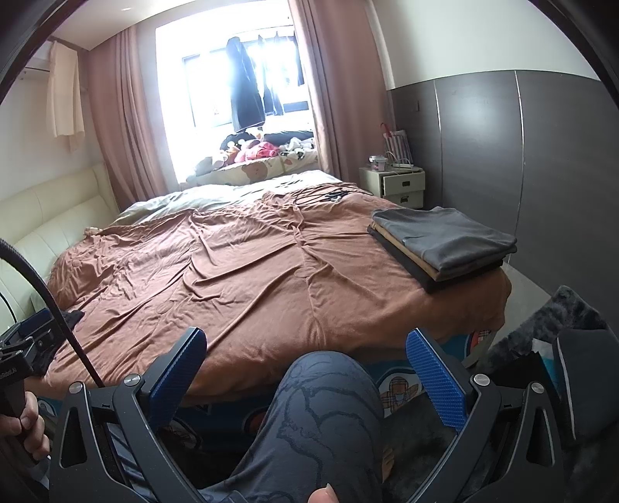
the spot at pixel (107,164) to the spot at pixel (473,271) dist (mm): 2550
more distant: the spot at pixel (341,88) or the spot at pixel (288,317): spot at pixel (341,88)
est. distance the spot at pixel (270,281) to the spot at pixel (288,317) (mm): 134
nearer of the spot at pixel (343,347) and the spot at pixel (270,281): spot at pixel (343,347)
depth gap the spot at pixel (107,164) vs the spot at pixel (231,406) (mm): 1081
